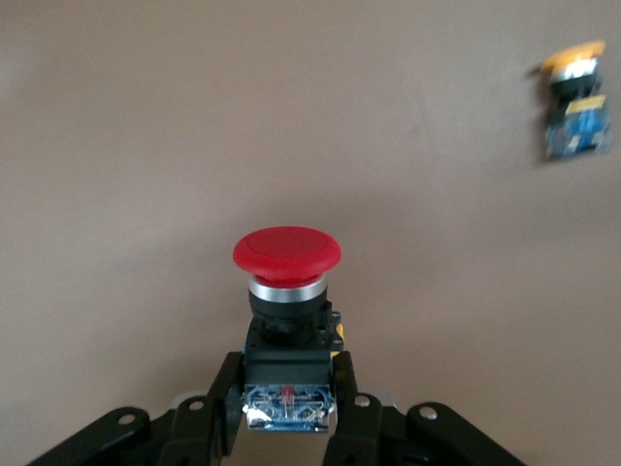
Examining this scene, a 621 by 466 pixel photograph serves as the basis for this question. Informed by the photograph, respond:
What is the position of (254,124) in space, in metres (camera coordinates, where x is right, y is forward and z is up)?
(-0.054, 0.349, 0.102)

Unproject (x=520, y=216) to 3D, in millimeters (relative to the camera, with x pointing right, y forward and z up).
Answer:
(181, 325, 16)

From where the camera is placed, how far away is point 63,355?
43.1 centimetres

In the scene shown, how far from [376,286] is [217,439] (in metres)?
0.26

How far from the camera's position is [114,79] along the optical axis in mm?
363

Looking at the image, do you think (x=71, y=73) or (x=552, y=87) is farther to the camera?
(x=71, y=73)

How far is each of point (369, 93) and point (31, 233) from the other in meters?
0.39

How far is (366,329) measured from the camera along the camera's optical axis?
36.6cm

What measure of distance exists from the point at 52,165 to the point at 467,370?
468 millimetres

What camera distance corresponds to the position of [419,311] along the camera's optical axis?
0.35 meters

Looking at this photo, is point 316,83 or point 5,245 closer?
point 316,83

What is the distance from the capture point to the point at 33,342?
435mm

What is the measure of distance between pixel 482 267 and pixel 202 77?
0.31 meters

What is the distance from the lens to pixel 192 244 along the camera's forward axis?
38.0cm

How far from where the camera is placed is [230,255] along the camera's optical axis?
0.38m

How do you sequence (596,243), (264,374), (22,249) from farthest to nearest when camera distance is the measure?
1. (22,249)
2. (596,243)
3. (264,374)

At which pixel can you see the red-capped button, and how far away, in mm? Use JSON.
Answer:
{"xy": [288, 292], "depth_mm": 137}

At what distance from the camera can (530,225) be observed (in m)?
0.33
